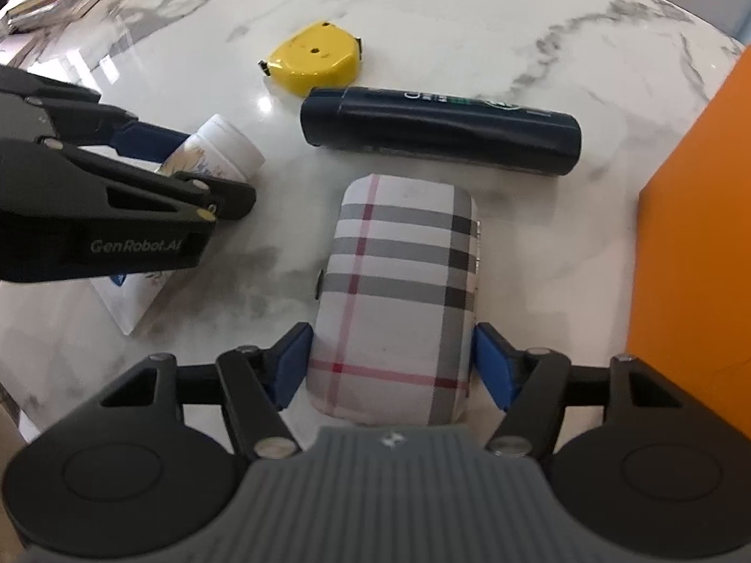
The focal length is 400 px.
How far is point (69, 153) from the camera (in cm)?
9.1
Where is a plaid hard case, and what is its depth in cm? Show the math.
Pixel: (401, 252)
Opposite edges: (317, 291), (474, 314)
Size in the image = √((474 − 317)² + (314 − 291)²) = 159 px
Actual size ≈ 5.8 cm
Distance from the camera = focal length × actual size / size in the image = 400 × 5.8 / 159 = 14.6 cm
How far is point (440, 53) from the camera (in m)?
0.242
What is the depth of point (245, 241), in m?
0.181
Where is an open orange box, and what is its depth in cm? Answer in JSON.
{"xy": [733, 252], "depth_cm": 9.8}
